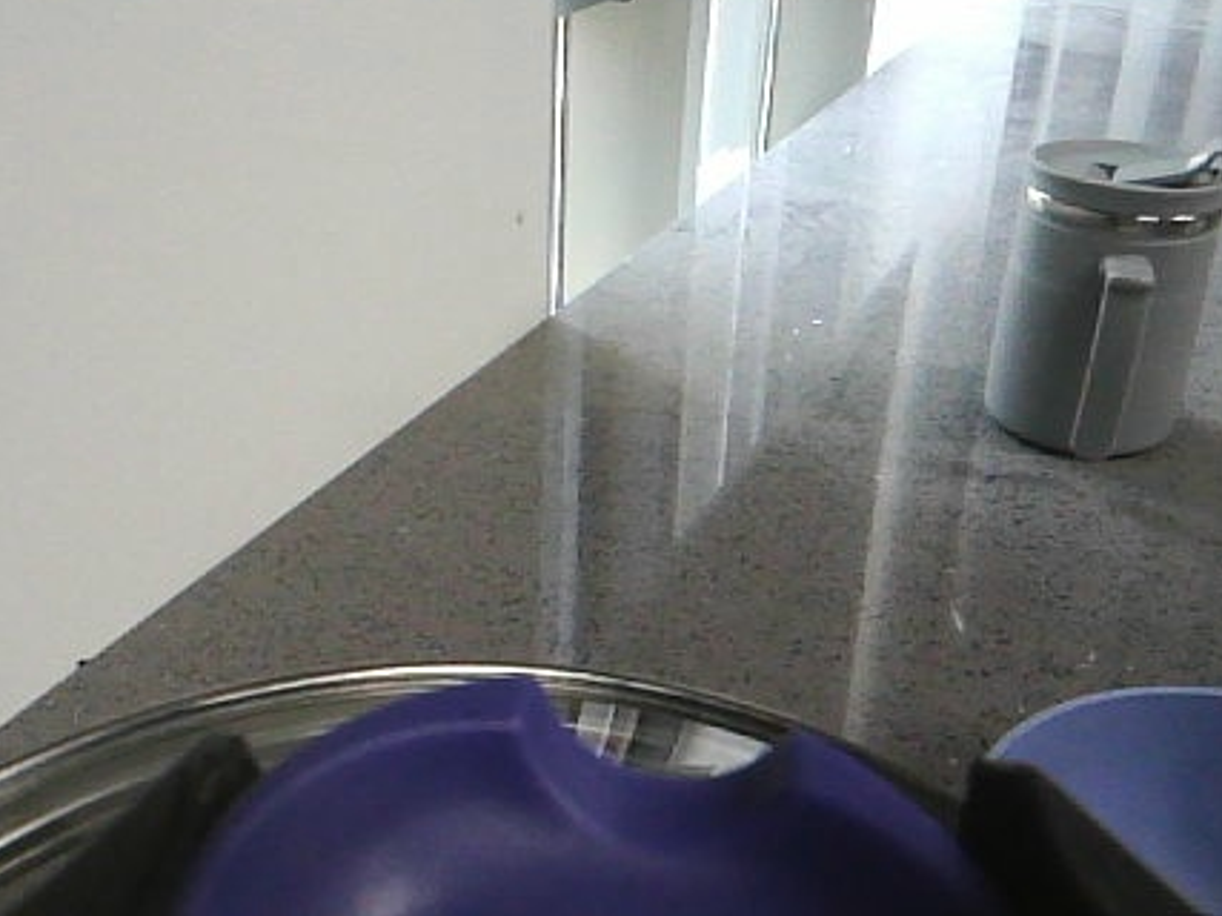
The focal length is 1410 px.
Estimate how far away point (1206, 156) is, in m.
0.596
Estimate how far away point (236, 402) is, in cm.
50.1
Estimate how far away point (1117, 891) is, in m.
0.085
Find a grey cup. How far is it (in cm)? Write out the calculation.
Pixel: (1111, 261)
Edges: (1070, 455), (1136, 144)
Apparent size = √((1136 - 1070)² + (455 - 144)²) = 318 px
Real size ≈ 14.2 cm
Depth = focal length × real size / apparent size = 1410 × 14.2 / 318 = 63.0 cm
